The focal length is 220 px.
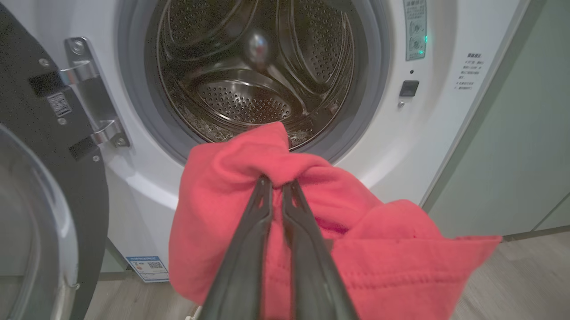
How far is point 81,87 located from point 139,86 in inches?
2.28

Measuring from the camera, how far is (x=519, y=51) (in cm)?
26.6

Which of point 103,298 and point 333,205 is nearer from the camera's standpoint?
point 333,205

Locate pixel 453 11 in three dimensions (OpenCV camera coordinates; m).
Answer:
(0.185, -0.156, 0.228)

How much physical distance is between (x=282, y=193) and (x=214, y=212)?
35 millimetres

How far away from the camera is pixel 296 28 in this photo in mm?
531

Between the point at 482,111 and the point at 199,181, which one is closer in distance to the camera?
the point at 199,181

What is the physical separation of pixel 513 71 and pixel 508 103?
0.053 meters

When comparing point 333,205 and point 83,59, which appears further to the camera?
point 83,59

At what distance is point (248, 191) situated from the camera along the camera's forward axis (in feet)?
0.355

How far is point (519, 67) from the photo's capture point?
280 millimetres

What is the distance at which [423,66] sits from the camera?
0.908 feet

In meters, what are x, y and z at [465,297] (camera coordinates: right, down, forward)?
(0.449, 0.358, 0.512)

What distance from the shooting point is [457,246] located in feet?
0.289

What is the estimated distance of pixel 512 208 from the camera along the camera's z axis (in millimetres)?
489

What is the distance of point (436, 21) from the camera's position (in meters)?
0.243

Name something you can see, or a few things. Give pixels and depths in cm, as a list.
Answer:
- washing machine [445,146]: 33.9 cm

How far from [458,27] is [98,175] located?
1.507 ft
